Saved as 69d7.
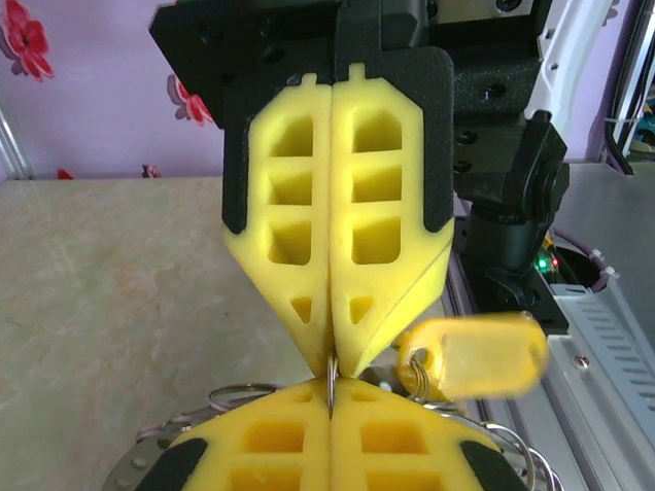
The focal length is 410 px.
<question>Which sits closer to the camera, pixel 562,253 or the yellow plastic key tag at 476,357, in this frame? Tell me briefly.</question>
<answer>Looks like the yellow plastic key tag at 476,357.</answer>
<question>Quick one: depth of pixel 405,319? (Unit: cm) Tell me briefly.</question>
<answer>9cm from the camera.</answer>
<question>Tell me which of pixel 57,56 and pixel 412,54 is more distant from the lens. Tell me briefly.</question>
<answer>Pixel 57,56 is further away.</answer>
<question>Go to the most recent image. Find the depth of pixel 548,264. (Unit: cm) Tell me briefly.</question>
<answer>About 42cm from the camera.</answer>
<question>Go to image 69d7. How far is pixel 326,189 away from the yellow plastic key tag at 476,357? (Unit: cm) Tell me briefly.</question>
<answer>Roughly 7cm in a straight line.</answer>
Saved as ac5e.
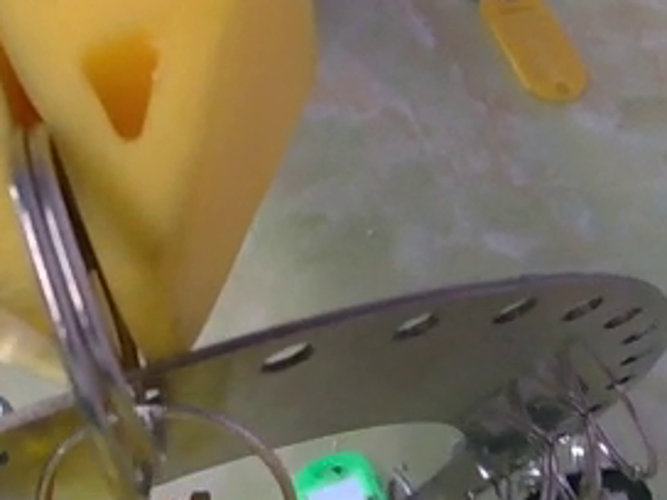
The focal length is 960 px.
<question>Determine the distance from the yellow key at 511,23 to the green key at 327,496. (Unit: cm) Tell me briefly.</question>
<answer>Close to 17cm.</answer>
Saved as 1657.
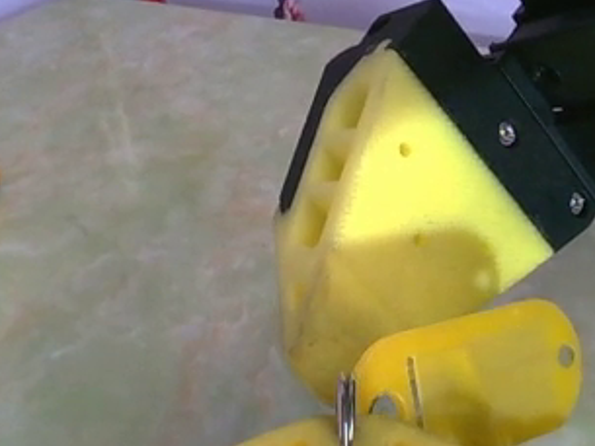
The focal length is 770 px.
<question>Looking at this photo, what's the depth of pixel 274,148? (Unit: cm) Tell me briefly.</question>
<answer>Pixel 274,148 sits about 53cm away.</answer>
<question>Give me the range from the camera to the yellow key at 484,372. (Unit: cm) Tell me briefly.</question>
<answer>I'd say 11cm.</answer>
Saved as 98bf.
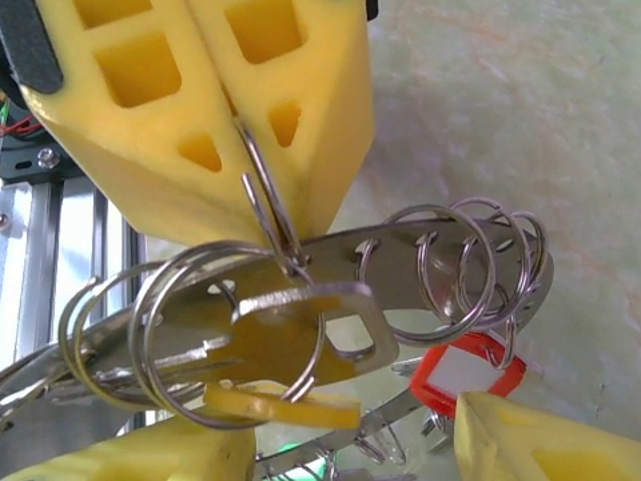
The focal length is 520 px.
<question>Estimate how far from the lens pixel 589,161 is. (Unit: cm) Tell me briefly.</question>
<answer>Around 34cm.</answer>
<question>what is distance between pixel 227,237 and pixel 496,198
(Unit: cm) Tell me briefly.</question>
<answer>I get 28cm.</answer>
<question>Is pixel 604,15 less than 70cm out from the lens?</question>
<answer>Yes</answer>
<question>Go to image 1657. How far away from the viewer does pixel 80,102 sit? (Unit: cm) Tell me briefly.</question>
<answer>The depth is 60cm.</answer>
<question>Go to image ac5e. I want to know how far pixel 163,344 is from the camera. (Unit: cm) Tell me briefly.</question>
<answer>About 6cm.</answer>
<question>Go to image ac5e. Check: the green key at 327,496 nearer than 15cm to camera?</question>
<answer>No</answer>
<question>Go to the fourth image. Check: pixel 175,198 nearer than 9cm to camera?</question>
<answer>Yes</answer>
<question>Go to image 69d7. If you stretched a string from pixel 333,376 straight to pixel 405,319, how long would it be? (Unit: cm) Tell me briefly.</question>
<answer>The distance is about 2cm.</answer>
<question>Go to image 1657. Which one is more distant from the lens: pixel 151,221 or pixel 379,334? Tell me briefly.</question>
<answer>I'd go with pixel 151,221.</answer>
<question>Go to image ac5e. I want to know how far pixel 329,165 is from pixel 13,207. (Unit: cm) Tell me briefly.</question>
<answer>That's roughly 25cm.</answer>
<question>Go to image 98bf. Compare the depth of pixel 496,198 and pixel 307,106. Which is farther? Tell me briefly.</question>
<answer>Pixel 496,198 is further away.</answer>
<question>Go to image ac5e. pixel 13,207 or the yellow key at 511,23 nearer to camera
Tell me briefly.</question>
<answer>Pixel 13,207 sits closer.</answer>
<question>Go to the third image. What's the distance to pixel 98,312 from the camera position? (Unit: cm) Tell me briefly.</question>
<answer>40cm from the camera.</answer>
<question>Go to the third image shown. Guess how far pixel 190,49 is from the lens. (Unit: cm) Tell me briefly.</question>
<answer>69cm, roughly.</answer>
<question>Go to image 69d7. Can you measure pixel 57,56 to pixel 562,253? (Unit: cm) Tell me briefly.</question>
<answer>About 79cm apart.</answer>
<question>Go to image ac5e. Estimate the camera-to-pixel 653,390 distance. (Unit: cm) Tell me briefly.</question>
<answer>It's about 27cm away.</answer>
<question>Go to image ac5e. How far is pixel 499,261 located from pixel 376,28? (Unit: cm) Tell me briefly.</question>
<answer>roughly 9cm</answer>
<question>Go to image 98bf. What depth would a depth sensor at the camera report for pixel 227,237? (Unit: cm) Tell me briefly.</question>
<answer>I'd say 8cm.</answer>
